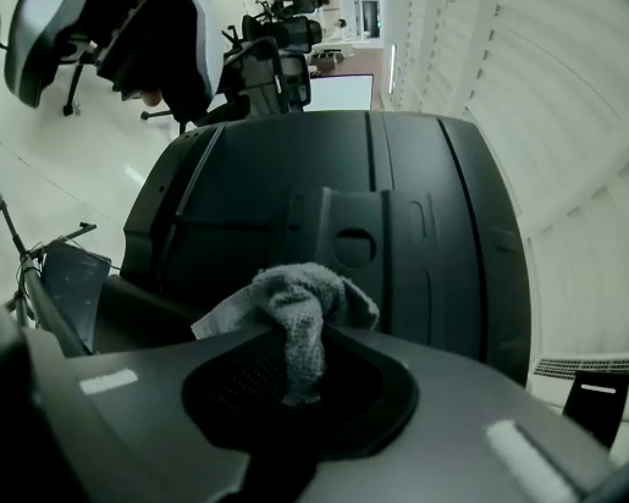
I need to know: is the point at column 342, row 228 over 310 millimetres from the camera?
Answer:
No.
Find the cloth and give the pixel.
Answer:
column 294, row 310
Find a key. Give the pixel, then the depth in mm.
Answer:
Not visible.
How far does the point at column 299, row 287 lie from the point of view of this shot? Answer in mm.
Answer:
99 millimetres.
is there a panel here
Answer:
Yes.
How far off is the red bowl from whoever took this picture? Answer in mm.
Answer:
No red bowl in view.
